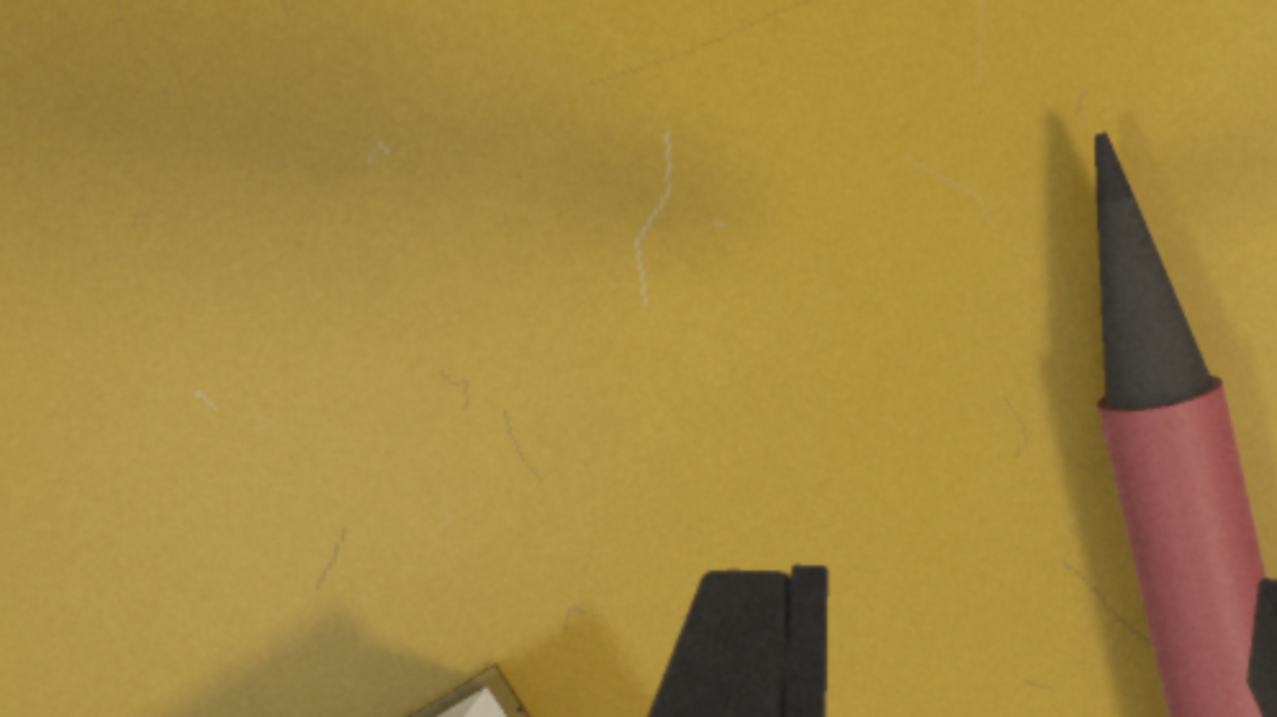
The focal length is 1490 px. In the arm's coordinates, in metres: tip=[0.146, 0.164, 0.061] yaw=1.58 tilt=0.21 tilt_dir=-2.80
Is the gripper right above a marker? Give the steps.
Marker: at (1185, 525)
Spot straight below the gripper: (994, 387)
Error right in the picture ~ 0.018 m
Error up in the picture ~ -0.010 m
Picture right, in the arm's axes = (cos(yaw), sin(yaw)) = (cos(1.58), sin(1.58)) = (-0.009, 1.000)
Picture up, in the arm's axes = (-sin(yaw), cos(yaw)) = (-1.000, -0.009)
Move = error right * picture right + error up * picture up = 0.018 * (-0.009, 1.000) + (-0.010) * (-1.000, -0.009) = (0.010, 0.018) m
Goal = tip + move = (0.146, 0.164) + (0.010, 0.018) = (0.156, 0.182) m
Length of the move = sqrt(0.010**2 + 0.018**2) = 0.021 m
Lined up (within 0.02 m)? 0.021 >= 0.02, so no
